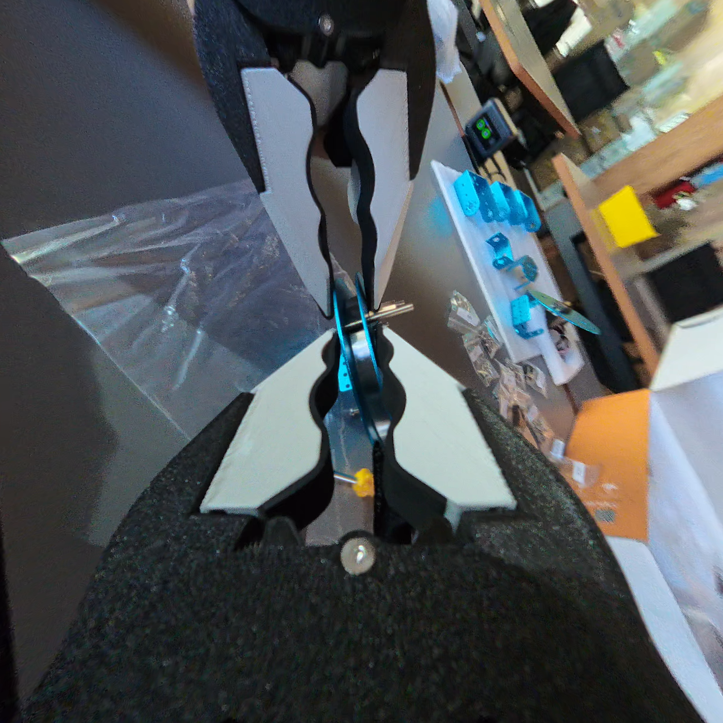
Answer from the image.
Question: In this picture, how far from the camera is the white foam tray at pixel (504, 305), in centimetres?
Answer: About 43 cm.

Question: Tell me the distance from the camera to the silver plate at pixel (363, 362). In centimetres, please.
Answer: The depth is 14 cm.

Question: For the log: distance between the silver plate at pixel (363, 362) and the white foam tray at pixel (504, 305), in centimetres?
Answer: Close to 37 cm.

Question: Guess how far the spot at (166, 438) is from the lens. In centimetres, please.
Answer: It's 16 cm away.

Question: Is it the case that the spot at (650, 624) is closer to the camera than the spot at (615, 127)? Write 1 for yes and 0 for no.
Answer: 1

